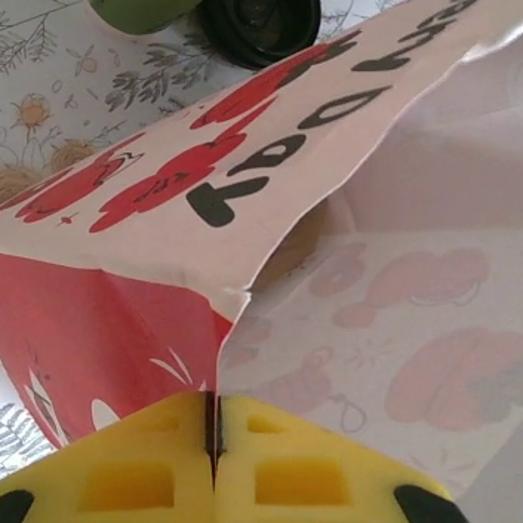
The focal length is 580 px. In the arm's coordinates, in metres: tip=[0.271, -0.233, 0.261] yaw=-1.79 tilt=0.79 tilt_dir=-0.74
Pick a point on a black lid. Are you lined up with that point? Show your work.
Black lid: pixel (261, 18)
Spot straight below the gripper: (128, 400)
Gap right in the image ≈ 0.154 m
Gap up in the image ≈ 0.228 m
Image right, in the arm's axes = (cos(yaw), sin(yaw)) = (cos(-1.79), sin(-1.79)) = (-0.217, -0.976)
Image up, in the arm's axes = (-sin(yaw), cos(yaw)) = (0.976, -0.217)
Move = gap right · image right + gap up · image up = 0.154 · (-0.217, -0.976) + 0.228 · (0.976, -0.217) = (0.189, -0.200) m
Target = tip + move = (0.271, -0.233) + (0.189, -0.200) = (0.460, -0.433) m
Length of the move = √(0.189² + (-0.200)²) = 0.275 m
Lined up (within 0.02 m)? 0.275 ≥ 0.02, so no
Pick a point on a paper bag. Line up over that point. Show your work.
Paper bag: pixel (498, 211)
Spot straight below the gripper: (128, 400)
Gap right in the image ≈ 0.194 m
Gap up in the image ≈ 0.068 m
Image right, in the arm's axes = (cos(yaw), sin(yaw)) = (cos(-1.79), sin(-1.79)) = (-0.217, -0.976)
Image up, in the arm's axes = (-sin(yaw), cos(yaw)) = (0.976, -0.217)
Move = gap right · image right + gap up · image up = 0.194 · (-0.217, -0.976) + 0.068 · (0.976, -0.217) = (0.024, -0.204) m
Target = tip + move = (0.271, -0.233) + (0.024, -0.204) = (0.295, -0.437) m
Length of the move = √(0.024² + (-0.204)²) = 0.205 m
Lined up already (within 0.02 m)? 0.205 ≥ 0.02, so no
